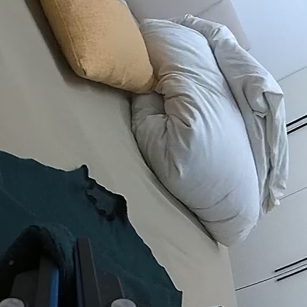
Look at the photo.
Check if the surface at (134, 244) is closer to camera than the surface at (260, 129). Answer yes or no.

Yes

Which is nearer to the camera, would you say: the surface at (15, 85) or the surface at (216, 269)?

The surface at (15, 85)

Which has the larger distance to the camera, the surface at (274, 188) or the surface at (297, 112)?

The surface at (297, 112)

